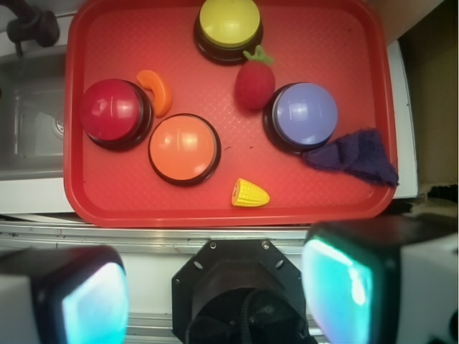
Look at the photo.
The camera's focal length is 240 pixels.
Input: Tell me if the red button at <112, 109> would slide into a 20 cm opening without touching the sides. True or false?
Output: true
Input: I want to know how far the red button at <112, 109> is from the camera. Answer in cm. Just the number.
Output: 25.9
